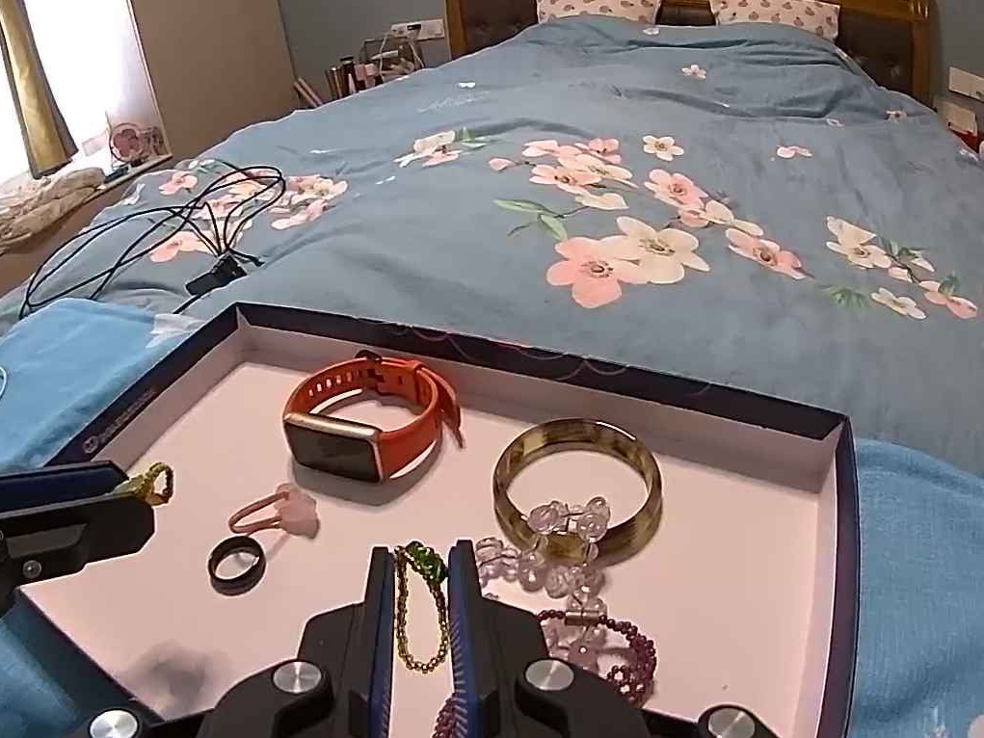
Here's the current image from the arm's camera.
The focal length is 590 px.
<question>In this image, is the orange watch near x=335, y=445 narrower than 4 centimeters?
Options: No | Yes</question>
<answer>No</answer>
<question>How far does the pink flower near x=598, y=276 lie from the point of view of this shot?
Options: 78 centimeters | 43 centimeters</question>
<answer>43 centimeters</answer>
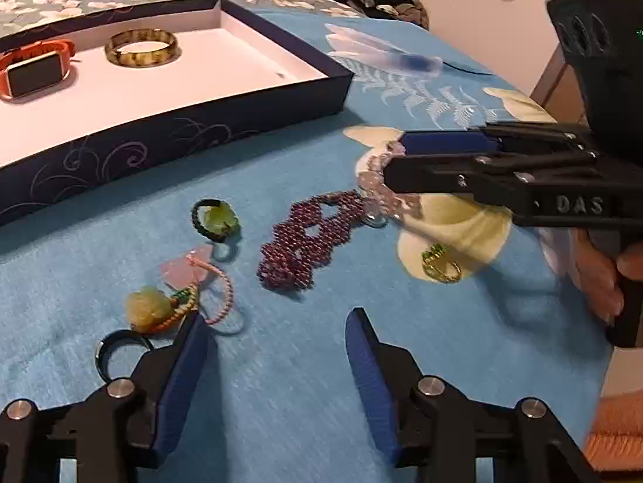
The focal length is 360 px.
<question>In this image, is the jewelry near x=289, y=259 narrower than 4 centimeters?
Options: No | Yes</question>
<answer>Yes</answer>
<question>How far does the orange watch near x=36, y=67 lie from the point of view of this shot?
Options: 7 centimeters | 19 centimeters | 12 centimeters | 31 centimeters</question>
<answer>19 centimeters</answer>
